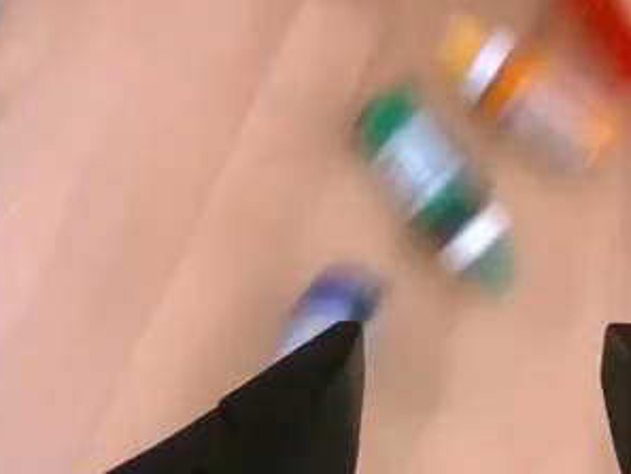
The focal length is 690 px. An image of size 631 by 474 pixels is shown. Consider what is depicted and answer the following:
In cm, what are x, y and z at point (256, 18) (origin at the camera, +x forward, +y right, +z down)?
(38.5, -3.1, -12.0)

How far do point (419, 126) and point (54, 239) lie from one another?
17.8 cm

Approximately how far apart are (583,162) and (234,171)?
0.692 feet

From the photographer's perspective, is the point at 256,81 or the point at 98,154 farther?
the point at 256,81

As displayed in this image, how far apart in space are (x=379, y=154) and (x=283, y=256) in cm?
7.7

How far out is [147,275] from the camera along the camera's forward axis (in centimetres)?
31.4

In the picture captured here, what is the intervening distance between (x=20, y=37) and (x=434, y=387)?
255 millimetres

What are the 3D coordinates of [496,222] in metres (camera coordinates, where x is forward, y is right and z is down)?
(0.352, 0.095, -0.008)

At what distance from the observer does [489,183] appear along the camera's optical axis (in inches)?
15.52

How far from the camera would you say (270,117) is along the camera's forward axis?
36.5 cm

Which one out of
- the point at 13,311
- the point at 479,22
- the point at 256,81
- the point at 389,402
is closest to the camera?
the point at 13,311

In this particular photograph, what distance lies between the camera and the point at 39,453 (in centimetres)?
27.6

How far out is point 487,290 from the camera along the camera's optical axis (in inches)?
14.42

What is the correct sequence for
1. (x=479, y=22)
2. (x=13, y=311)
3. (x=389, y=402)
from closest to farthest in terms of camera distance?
(x=13, y=311)
(x=389, y=402)
(x=479, y=22)

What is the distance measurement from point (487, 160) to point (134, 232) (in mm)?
203

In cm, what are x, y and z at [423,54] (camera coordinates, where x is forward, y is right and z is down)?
(41.6, 6.7, -11.2)

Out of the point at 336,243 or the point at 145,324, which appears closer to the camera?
the point at 145,324

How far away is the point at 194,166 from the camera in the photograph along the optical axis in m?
0.341

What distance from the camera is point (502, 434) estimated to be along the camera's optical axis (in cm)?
33.6

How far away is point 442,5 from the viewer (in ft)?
1.433

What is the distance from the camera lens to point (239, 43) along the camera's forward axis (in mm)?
375

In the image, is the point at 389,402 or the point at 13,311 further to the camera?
the point at 389,402

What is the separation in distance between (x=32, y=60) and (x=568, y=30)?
1.124 ft
